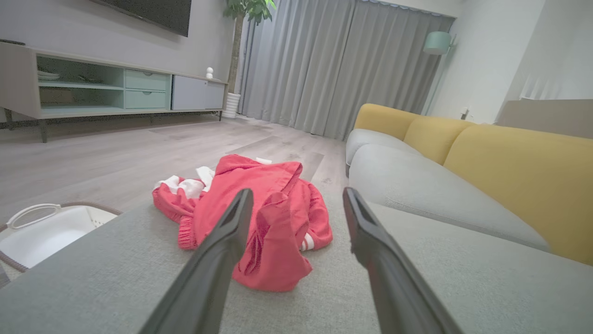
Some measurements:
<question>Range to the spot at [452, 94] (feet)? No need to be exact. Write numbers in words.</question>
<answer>eight feet</answer>
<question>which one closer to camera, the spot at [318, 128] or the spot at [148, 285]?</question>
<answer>the spot at [148, 285]</answer>
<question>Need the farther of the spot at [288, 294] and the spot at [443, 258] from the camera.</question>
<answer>the spot at [443, 258]</answer>
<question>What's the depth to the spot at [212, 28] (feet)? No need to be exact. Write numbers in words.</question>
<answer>nine feet</answer>
